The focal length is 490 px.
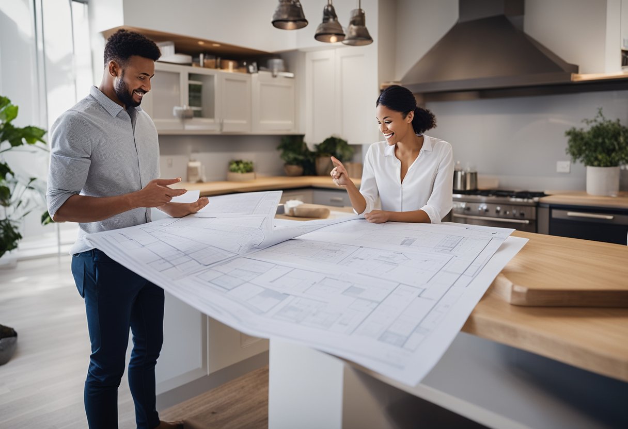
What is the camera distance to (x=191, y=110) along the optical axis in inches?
174

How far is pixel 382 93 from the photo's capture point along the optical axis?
218 cm

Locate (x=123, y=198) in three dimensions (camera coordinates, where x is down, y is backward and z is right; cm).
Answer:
(-5, -148, -58)

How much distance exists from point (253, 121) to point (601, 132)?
309 cm

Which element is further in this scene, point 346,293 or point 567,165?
point 567,165

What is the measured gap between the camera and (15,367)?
2.74 m

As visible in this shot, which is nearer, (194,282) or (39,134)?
(194,282)

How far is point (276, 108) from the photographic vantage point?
5152mm

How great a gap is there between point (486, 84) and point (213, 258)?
3.32 m

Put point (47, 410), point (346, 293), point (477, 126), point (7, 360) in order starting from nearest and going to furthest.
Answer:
point (346, 293)
point (47, 410)
point (7, 360)
point (477, 126)

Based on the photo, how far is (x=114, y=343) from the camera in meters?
1.63

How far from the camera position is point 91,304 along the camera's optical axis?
63.8 inches

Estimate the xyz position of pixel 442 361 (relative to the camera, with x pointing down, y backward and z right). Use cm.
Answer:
(33, -111, 29)

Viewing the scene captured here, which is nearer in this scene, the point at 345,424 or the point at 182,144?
the point at 345,424

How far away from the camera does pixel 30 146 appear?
4.97 meters

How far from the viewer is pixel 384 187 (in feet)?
7.48

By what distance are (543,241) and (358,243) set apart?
2.15 feet

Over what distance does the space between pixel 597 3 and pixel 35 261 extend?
566 cm

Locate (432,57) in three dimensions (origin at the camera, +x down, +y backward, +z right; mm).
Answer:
(-1364, -4238, 1023)

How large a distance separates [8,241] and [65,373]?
4.60 ft

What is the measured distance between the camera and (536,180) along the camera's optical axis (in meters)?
4.19

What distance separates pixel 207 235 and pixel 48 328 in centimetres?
254

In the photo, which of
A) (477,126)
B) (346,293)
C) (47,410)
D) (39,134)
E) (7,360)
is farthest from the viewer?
(477,126)
